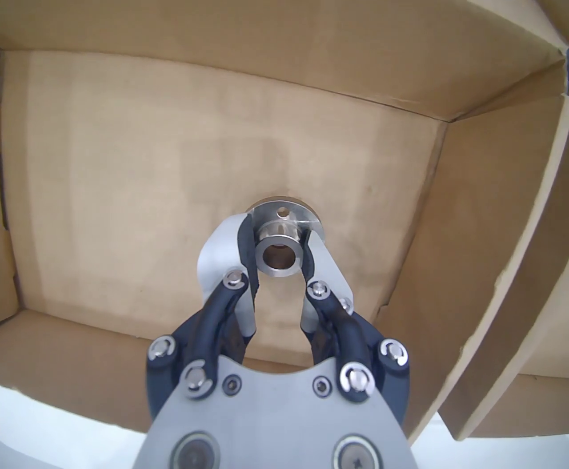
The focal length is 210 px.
Input: How far away does the flanged metal hub at pixel <276, 256> sit from the point where this was shot in cm? Round it.
Output: 13 cm.
Input: distance from camera to the spot at pixel <314, 6> in cm? Round it.
Output: 7 cm.
Input: I need the actual distance from the spot at pixel <314, 6> to the flanged metal hub at pixel <276, 256>, not the on-screen one. Measure in cm. Round it.
Output: 12 cm.
Input: What is the distance between the camera and the spot at pixel <423, 436> in cm? Round it.
Output: 21 cm.
